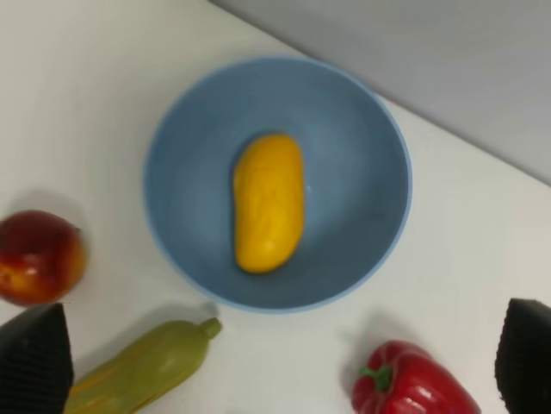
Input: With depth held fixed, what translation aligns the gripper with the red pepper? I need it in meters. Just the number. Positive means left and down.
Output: (-0.083, +0.166)
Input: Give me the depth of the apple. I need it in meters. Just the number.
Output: 0.385
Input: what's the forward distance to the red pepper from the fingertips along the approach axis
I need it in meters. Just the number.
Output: 0.182
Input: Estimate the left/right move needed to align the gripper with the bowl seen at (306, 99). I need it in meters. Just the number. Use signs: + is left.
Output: -0.024
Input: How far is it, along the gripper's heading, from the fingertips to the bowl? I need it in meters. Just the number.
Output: 0.326
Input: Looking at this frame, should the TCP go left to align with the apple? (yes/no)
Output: Yes
